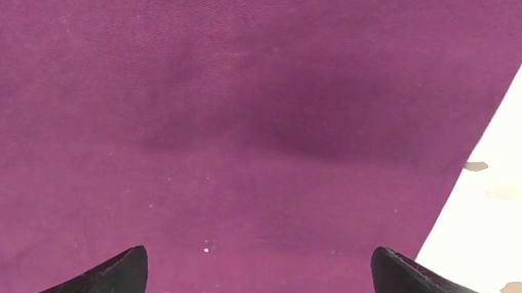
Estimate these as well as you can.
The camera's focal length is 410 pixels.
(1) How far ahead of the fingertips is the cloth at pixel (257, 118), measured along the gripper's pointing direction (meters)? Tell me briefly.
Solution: Looks like 0.059 m.
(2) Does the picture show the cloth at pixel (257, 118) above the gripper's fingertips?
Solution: Yes.
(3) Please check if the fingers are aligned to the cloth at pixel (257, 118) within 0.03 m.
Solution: yes
